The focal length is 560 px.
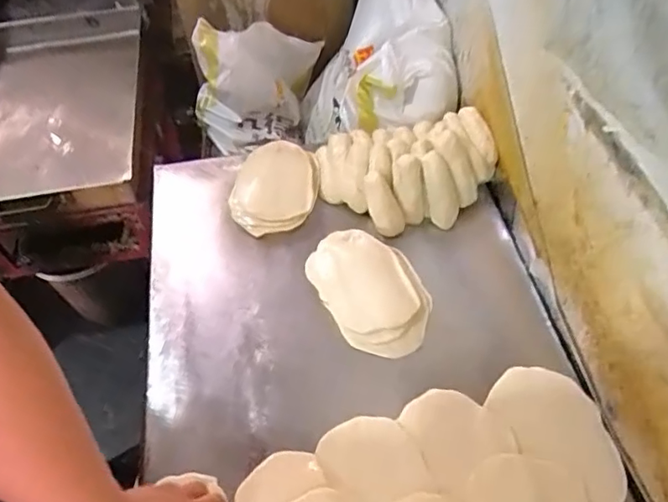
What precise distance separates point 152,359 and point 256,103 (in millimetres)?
657

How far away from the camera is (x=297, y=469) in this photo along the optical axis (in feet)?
2.324

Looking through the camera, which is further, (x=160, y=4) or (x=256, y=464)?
(x=160, y=4)

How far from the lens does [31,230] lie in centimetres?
121.0

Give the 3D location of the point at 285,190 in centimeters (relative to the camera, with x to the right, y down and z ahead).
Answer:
(-8.3, -10.3, 94.3)

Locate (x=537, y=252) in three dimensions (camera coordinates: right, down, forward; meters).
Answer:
(0.309, 0.001, 0.863)

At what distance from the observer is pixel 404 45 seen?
3.489 ft

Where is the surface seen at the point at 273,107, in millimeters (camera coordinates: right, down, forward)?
(-137, -326, 1250)

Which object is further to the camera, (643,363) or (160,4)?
(160,4)

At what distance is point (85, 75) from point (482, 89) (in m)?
0.888

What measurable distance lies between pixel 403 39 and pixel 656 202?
2.009ft

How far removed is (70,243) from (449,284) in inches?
33.53

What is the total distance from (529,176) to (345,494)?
21.06 inches

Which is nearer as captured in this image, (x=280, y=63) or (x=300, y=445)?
(x=300, y=445)

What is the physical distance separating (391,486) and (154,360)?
0.383 metres

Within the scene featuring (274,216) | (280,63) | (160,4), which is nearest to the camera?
(274,216)

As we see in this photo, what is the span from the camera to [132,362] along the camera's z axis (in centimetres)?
133.9

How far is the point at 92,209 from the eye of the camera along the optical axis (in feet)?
3.426

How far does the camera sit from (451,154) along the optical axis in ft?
3.115

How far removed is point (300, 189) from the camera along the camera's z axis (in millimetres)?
945

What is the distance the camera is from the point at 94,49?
128.5 centimetres

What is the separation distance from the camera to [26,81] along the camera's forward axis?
4.095ft

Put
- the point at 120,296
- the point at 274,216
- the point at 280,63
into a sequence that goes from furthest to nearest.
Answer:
the point at 120,296 > the point at 280,63 > the point at 274,216
